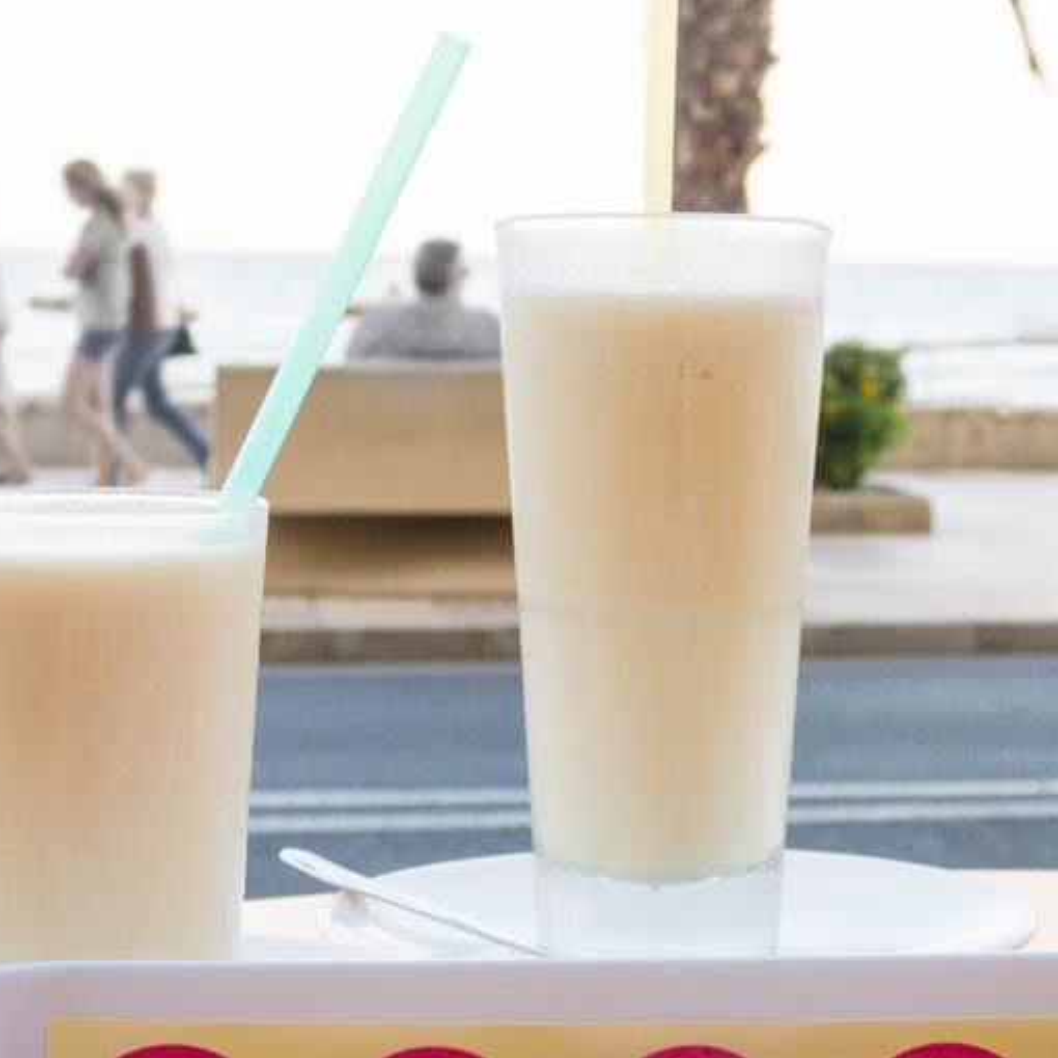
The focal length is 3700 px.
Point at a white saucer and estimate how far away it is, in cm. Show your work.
Location: (805, 917)
Edges: (326, 911), (1029, 911)
Apparent size = 1029 − 326 = 703 px
True size ≈ 15.8 cm
Depth = focal length × true size ÷ apparent size = 3700 × 15.8 ÷ 703 = 83.2 cm
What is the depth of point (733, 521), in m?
0.757
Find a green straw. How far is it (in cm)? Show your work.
Location: (343, 272)
Edges: (235, 500), (455, 40)
Apparent size = √((455 − 235)² + (500 − 40)²) = 510 px
True size ≈ 10.3 cm
Depth = focal length × true size ÷ apparent size = 3700 × 10.3 ÷ 510 = 74.7 cm
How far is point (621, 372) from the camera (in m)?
0.755
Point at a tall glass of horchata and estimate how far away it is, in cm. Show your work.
Location: (658, 565)
Edges: (658, 951), (664, 216)
Apparent size = √((664 − 658)² + (951 − 216)²) = 735 px
True size ≈ 15.1 cm
Depth = focal length × true size ÷ apparent size = 3700 × 15.1 ÷ 735 = 76.0 cm
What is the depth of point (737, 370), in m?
0.756
